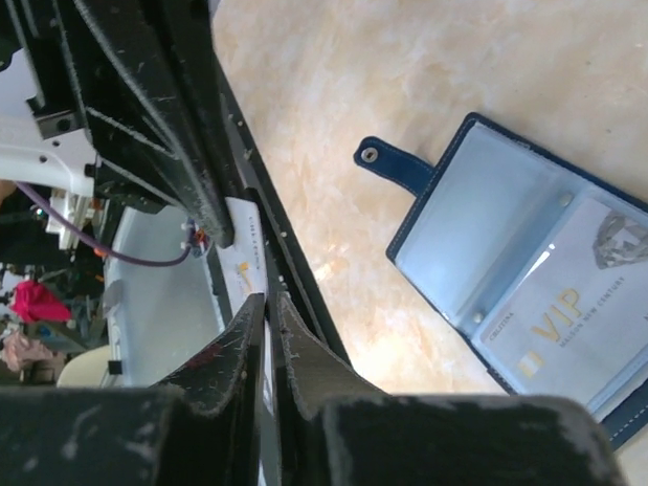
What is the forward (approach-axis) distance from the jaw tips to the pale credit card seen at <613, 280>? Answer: approx. 1.0 inches
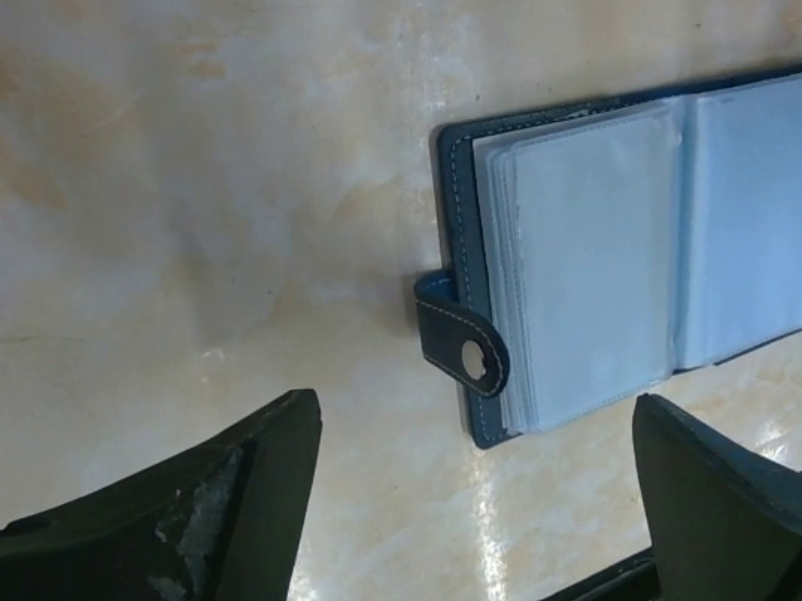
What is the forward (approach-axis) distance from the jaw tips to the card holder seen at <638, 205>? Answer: approx. 2.9 inches
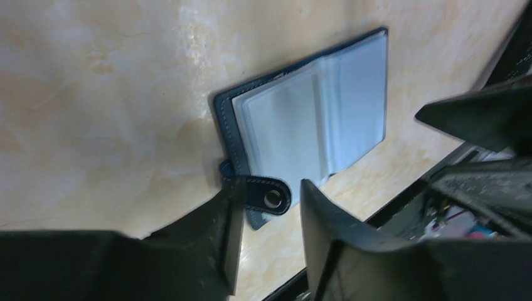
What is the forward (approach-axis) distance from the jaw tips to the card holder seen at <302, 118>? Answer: approx. 2.0 inches
